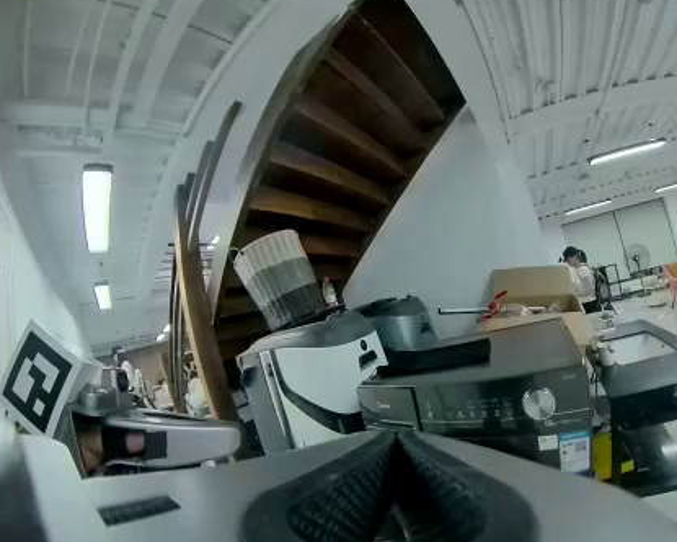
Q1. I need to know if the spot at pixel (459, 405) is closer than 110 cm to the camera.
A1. yes

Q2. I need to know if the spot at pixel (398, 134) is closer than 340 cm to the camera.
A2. yes

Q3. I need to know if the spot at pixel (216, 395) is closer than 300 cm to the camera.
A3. yes

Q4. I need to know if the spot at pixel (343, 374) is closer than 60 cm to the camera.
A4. no

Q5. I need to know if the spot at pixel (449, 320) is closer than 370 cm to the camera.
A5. yes

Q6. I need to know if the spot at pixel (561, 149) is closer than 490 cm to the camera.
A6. yes

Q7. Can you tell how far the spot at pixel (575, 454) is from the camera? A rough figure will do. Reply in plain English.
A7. Its depth is about 26 cm.

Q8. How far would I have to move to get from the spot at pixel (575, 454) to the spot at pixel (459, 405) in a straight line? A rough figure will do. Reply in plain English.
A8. 28 cm or so.

